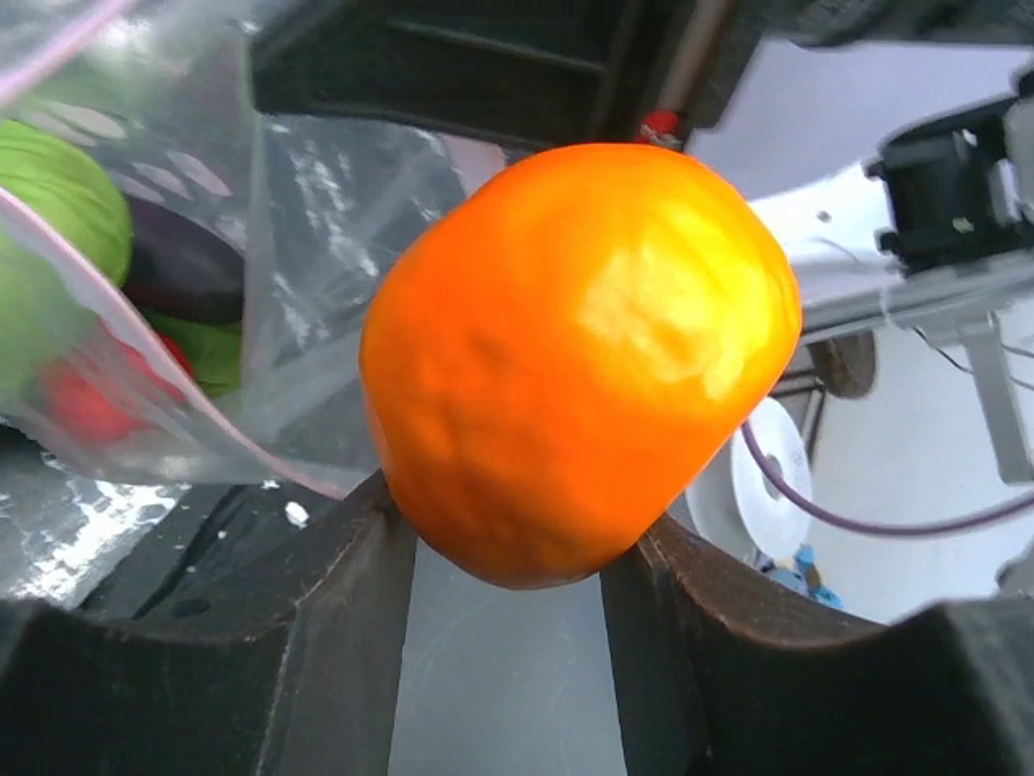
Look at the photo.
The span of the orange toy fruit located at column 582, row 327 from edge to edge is 6.8 cm.
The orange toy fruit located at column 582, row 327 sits 8.8 cm from the camera.
